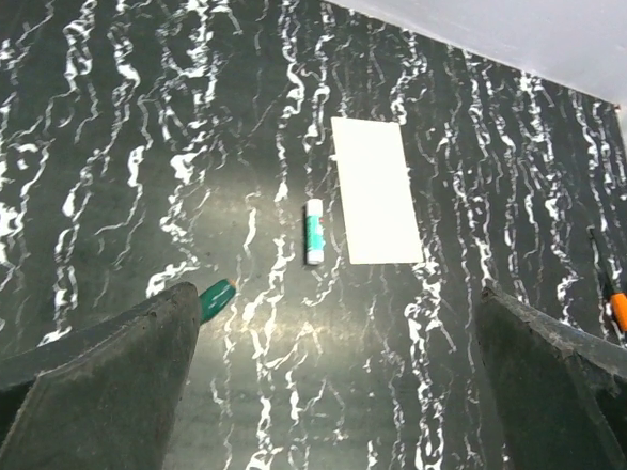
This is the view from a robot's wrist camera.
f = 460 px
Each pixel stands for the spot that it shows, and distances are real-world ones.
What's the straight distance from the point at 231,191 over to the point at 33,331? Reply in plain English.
Approximately 255 millimeters.
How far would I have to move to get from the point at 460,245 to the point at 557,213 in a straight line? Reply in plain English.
Somewhere around 230 millimeters.
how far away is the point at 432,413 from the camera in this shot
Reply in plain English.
It's about 574 millimeters away.
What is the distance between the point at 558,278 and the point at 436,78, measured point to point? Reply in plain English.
It's about 391 millimeters.
